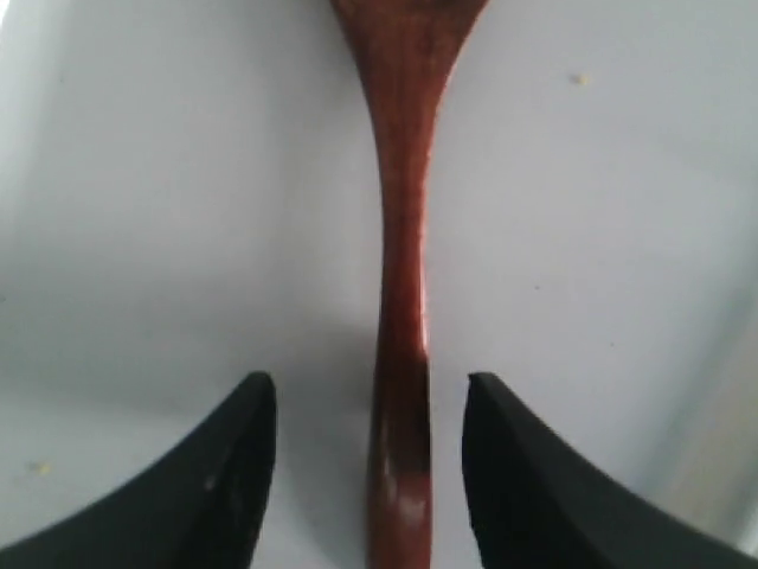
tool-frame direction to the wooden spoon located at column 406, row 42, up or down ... up
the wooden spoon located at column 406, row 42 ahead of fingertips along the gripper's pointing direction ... 0.014 meters
